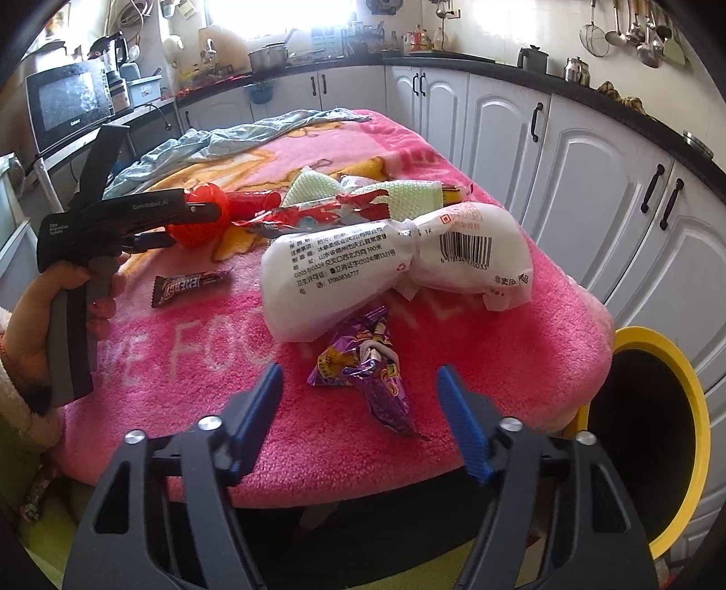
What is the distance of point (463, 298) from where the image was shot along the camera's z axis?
0.185 meters

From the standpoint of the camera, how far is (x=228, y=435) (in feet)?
0.225

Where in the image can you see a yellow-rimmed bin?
(690, 409)

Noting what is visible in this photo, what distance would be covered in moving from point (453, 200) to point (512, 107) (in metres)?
0.785

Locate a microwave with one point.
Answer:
(68, 100)

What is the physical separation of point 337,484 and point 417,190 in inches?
7.71

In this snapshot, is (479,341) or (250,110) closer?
(479,341)

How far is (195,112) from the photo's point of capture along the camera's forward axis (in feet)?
3.727

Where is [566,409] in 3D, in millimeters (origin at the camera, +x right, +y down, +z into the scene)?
(135, 73, 135)

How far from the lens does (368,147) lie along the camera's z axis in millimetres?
397

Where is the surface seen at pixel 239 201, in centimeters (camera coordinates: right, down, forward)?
(-12.7, -10.1, 25.9)

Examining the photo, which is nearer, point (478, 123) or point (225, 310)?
point (225, 310)

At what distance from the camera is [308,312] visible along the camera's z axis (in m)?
0.145

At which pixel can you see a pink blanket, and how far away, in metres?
[522, 363], 0.146 metres

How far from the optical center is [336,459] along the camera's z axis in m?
0.122

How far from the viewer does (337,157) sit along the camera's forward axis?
373 mm

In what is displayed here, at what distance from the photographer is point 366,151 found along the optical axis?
383mm

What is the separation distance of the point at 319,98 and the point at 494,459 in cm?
179.6

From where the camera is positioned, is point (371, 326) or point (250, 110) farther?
point (250, 110)

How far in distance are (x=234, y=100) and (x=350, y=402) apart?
5.675 ft
